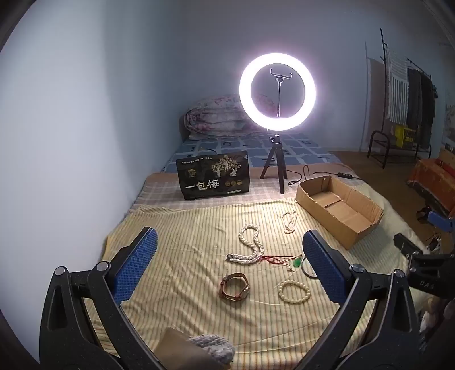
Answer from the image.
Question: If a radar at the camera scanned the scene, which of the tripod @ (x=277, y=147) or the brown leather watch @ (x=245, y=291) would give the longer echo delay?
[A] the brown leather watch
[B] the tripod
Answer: B

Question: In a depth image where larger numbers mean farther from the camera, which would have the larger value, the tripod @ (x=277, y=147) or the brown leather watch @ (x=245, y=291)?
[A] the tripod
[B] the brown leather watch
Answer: A

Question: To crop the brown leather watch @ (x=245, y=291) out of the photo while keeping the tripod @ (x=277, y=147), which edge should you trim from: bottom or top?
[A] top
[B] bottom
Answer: B

